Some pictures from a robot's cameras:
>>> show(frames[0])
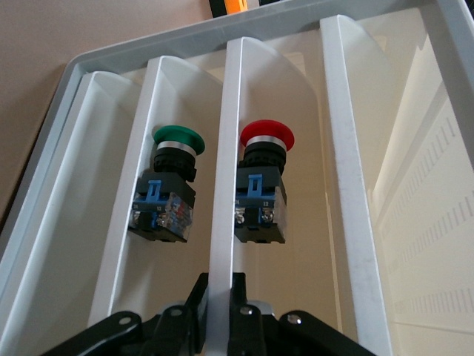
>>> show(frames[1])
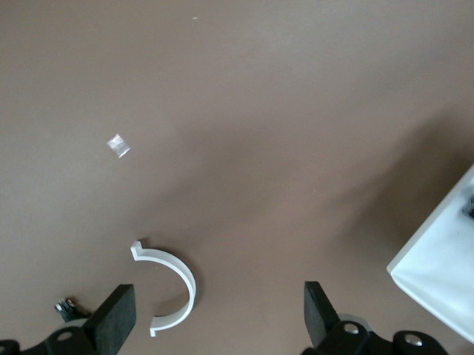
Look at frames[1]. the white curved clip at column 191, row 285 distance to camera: 499 millimeters.
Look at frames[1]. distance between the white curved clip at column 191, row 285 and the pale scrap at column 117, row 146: 264 millimeters.
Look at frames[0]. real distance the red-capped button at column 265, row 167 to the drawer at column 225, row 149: 27 millimeters.
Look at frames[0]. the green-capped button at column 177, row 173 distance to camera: 184 millimeters.
